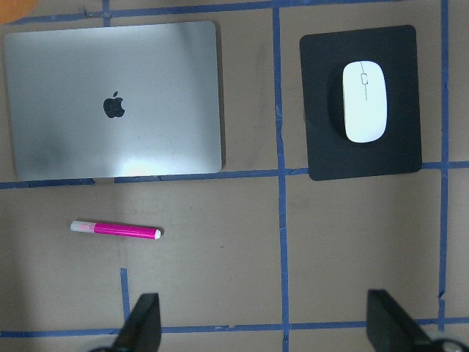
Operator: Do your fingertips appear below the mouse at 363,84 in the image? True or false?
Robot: True.
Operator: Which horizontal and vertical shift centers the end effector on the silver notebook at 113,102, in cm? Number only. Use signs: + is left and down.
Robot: 18.9, -13.0
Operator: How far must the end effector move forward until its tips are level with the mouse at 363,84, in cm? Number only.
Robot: 31.9
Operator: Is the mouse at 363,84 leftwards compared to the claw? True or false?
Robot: False.
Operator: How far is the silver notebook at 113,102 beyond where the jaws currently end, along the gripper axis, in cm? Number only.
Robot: 33.6
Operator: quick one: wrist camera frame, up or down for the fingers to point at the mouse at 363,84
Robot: up
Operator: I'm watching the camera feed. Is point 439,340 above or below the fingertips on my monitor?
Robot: Below.
